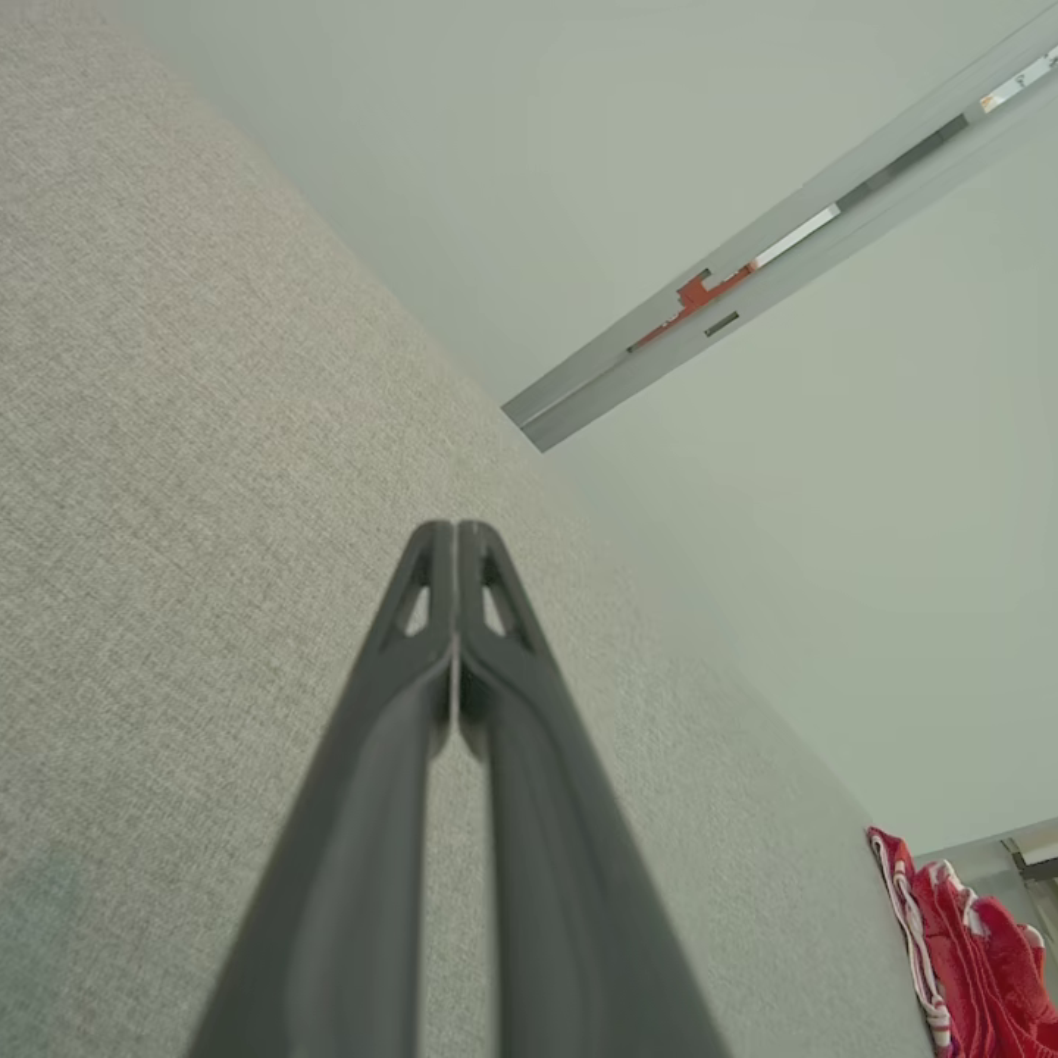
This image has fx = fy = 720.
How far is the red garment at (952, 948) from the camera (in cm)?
50.2
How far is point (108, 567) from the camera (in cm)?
19.7
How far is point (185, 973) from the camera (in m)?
0.166
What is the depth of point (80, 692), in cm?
17.7
